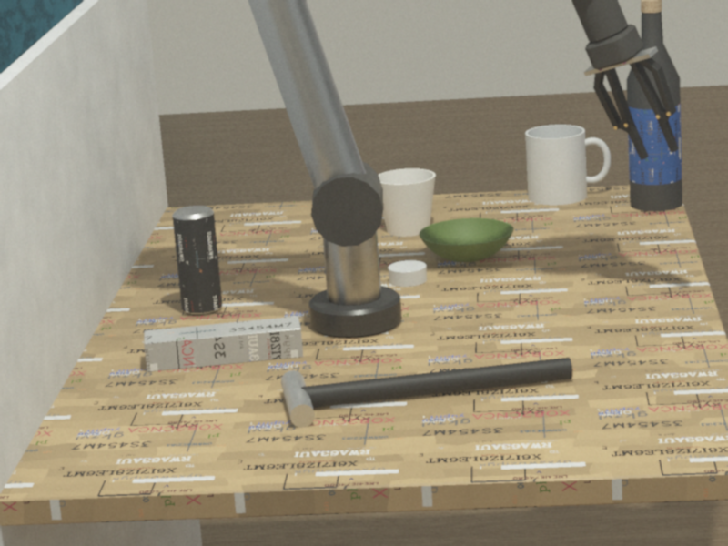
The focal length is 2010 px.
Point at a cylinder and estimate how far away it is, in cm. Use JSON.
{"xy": [407, 273], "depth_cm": 262.4}
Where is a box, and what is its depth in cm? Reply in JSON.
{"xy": [223, 344], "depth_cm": 238.2}
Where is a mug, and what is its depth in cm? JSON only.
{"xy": [560, 164], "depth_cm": 293.7}
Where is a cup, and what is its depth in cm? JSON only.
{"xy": [407, 200], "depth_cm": 282.8}
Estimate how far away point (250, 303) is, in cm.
260.8
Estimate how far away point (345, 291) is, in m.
2.45
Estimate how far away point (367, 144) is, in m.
6.61
